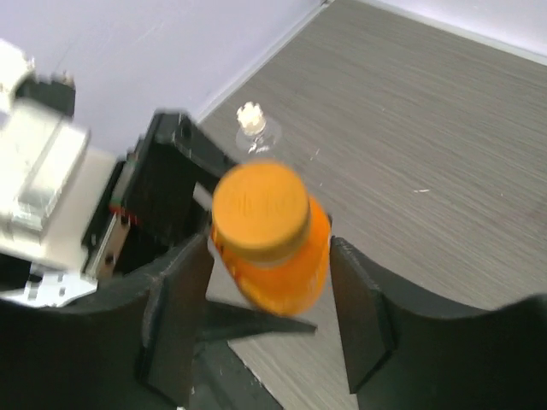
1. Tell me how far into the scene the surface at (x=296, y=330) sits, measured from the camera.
7.6 inches
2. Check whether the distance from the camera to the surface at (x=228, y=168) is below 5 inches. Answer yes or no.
no
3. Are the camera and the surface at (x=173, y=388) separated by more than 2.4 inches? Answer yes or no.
yes
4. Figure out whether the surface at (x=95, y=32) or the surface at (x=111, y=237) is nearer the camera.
the surface at (x=111, y=237)
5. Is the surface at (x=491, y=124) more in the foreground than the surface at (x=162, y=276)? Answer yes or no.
no
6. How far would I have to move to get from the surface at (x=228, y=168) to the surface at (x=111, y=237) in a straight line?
2.9 inches
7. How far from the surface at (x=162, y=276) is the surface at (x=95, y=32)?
22.9 inches
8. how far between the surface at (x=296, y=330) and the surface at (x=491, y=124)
21.1 inches
